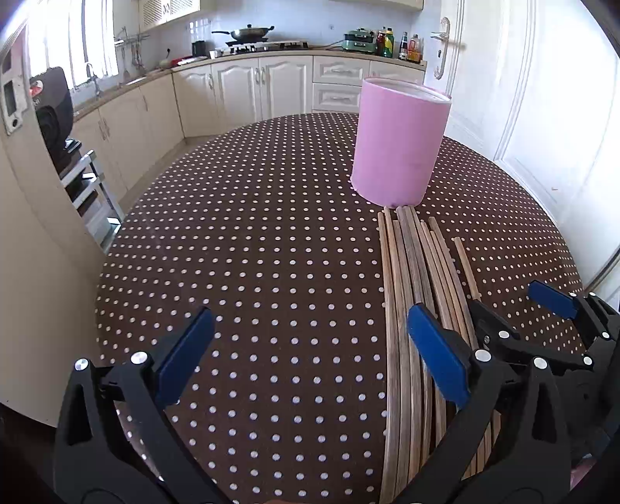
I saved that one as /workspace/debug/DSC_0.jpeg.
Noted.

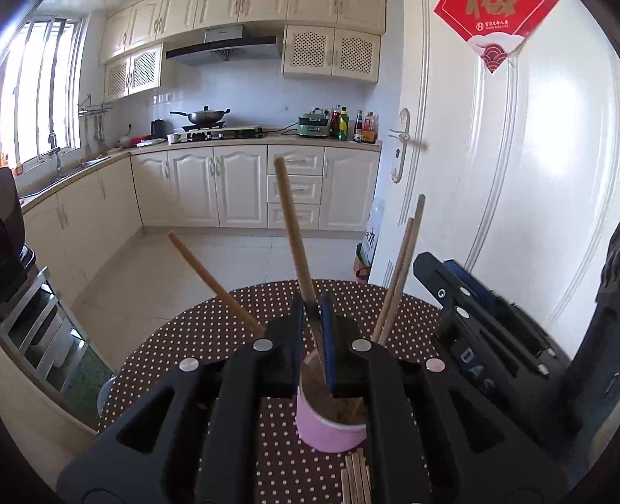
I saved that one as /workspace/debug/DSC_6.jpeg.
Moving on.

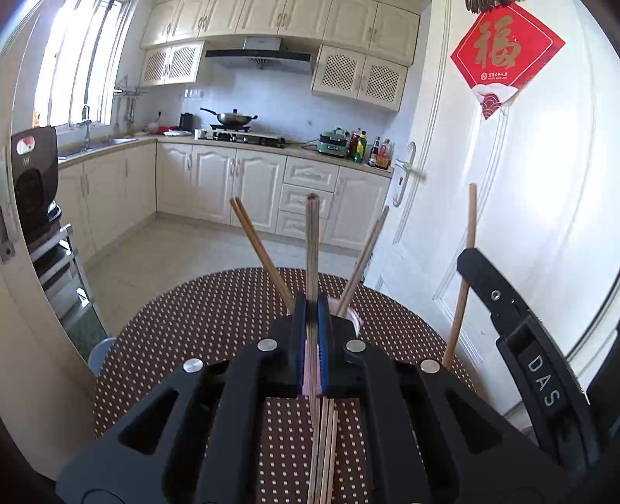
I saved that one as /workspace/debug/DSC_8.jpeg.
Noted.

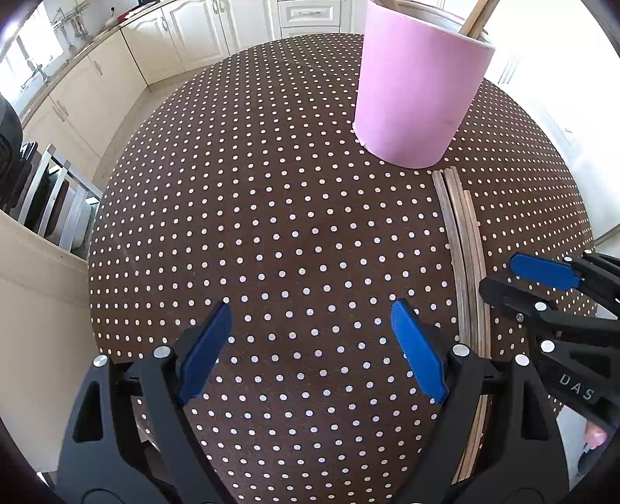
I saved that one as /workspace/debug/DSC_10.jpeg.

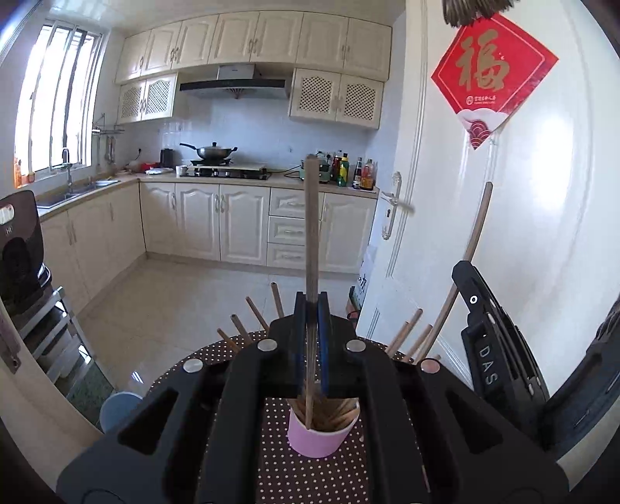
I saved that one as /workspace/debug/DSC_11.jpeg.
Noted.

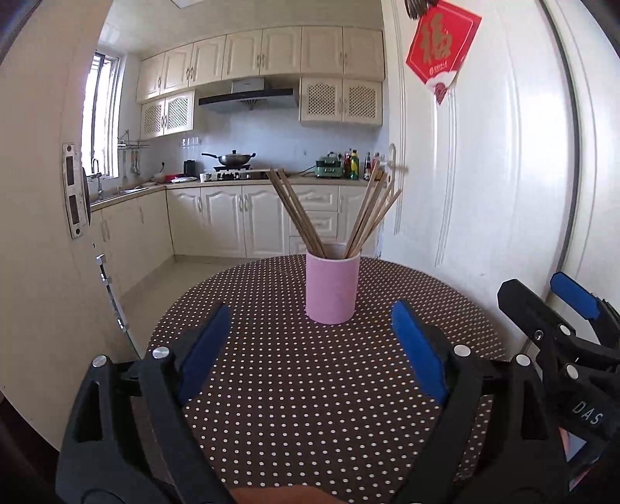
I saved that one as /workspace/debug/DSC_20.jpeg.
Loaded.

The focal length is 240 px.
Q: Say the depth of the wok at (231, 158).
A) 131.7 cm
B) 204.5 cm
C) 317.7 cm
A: B
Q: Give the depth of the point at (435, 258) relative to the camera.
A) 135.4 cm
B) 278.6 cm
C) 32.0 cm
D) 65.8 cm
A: D
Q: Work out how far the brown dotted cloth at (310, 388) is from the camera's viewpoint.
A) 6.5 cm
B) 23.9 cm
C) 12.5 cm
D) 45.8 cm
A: B
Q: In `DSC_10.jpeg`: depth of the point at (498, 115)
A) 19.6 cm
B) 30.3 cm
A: A
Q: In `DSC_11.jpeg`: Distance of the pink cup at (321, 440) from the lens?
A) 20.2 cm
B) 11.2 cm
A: A
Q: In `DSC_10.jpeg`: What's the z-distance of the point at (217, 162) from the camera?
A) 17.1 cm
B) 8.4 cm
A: A
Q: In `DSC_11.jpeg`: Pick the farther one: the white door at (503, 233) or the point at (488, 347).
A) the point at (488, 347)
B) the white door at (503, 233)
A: B
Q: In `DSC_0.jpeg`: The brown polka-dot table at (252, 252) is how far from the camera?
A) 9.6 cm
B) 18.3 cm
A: B
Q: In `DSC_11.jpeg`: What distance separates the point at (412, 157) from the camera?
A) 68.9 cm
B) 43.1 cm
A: A
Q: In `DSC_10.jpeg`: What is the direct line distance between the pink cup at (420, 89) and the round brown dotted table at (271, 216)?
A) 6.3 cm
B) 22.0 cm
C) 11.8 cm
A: C
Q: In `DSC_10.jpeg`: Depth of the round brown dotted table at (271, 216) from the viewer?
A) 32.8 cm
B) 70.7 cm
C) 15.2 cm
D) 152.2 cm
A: C
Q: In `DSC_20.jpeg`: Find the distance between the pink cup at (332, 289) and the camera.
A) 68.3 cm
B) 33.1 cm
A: B
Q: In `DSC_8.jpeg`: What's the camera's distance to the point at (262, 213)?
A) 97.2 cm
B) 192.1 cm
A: B
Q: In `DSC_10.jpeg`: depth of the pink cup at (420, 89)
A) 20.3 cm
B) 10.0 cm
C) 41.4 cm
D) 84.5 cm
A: B
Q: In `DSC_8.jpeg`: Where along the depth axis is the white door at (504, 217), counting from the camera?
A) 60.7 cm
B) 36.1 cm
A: B
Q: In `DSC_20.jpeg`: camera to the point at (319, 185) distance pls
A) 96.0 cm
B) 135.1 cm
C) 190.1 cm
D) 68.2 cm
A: C
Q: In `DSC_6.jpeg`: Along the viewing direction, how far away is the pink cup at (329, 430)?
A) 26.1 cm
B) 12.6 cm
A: B
